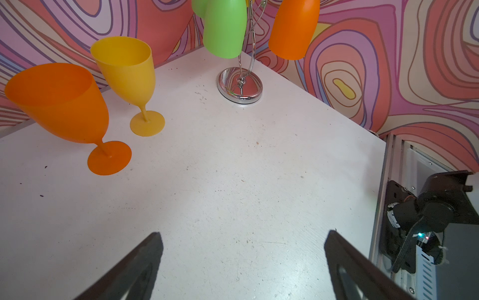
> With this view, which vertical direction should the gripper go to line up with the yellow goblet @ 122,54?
Up.
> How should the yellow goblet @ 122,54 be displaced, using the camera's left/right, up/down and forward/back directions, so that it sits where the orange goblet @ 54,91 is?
2.1 in to the left; 3.2 in down; 2.4 in back.
